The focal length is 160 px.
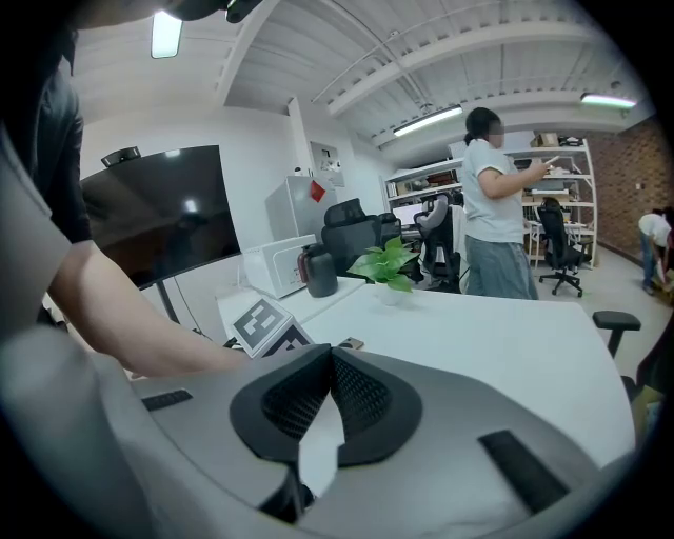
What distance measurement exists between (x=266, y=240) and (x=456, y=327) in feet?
5.489

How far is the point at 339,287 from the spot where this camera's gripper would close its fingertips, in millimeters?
608

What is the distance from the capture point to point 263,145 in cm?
148.1

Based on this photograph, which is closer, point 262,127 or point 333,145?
point 262,127

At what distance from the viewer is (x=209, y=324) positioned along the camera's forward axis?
1.162 metres

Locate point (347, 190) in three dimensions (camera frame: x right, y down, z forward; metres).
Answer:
(0.204, -1.086, 2.116)

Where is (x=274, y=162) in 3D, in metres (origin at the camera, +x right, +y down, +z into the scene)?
(-0.674, -1.203, 1.583)

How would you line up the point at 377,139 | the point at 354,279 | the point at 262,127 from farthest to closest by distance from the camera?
the point at 377,139 → the point at 262,127 → the point at 354,279

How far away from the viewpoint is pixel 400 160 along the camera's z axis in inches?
134.28

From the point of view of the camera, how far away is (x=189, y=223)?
66.2 centimetres

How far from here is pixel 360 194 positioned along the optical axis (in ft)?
7.666

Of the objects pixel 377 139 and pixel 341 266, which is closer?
pixel 341 266

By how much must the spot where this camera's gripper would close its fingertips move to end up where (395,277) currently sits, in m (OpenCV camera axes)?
(0.198, -0.019, 0.355)

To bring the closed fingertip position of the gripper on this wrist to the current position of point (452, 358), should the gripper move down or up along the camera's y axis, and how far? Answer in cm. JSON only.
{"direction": "down", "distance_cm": 12.9}

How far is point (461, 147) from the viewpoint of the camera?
2.582 meters

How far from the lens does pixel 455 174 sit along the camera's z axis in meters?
3.370

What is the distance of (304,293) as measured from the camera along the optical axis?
0.734m

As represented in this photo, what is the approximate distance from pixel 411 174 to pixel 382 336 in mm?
3473

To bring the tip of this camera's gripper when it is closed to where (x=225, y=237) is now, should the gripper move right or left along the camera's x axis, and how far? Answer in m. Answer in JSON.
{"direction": "left", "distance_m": 0.607}

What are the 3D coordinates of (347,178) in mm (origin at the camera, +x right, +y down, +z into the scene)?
(208, -1272, 2110)

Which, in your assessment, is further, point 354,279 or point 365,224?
point 365,224

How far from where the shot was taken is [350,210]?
1150 millimetres

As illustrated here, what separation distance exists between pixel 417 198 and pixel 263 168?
306.5 cm

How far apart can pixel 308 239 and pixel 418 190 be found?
146.95 inches

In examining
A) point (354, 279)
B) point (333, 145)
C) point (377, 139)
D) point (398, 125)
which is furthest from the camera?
point (377, 139)

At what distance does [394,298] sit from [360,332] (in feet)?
0.533

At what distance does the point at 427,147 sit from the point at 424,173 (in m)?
0.799
